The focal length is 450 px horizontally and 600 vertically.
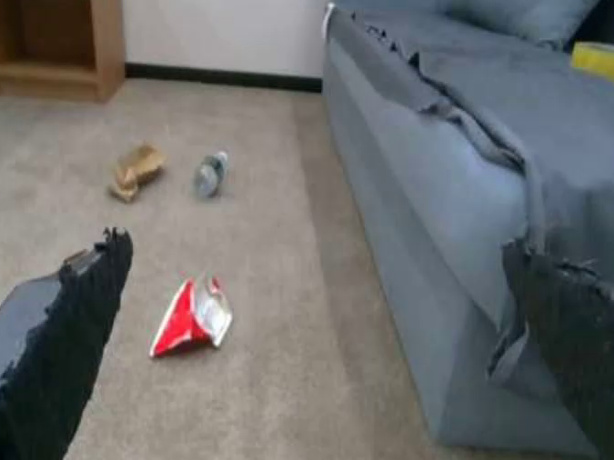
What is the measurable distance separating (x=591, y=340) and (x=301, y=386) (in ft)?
1.960

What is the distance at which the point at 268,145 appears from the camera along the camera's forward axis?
1.404 meters

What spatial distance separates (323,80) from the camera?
1755mm

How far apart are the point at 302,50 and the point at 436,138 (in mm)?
1372

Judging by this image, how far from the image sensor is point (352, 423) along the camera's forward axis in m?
0.624

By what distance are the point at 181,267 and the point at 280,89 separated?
1.187m

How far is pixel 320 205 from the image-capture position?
1.127 m

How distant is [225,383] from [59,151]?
859 mm

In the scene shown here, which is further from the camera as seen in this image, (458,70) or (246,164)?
(246,164)

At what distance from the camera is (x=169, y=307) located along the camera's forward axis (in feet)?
2.377

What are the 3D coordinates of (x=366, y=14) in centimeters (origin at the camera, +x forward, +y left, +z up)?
(129.4, -16.6, 46.4)

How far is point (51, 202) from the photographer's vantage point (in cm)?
97.9

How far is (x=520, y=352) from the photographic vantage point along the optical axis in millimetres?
456

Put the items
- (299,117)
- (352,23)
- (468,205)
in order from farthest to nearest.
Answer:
(299,117), (352,23), (468,205)

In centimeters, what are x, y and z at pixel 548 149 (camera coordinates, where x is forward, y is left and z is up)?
(48.3, -25.3, 6.3)

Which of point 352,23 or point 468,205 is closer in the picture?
point 468,205

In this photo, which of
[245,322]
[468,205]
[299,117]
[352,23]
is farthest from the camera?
[299,117]

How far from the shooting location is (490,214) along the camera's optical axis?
0.473 metres

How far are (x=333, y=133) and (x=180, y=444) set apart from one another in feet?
3.473

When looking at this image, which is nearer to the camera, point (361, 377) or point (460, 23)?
point (361, 377)

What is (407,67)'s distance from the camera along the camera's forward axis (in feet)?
2.595

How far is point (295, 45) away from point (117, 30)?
70.3cm

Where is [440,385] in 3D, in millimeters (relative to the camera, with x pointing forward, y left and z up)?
(593, -176, -156)
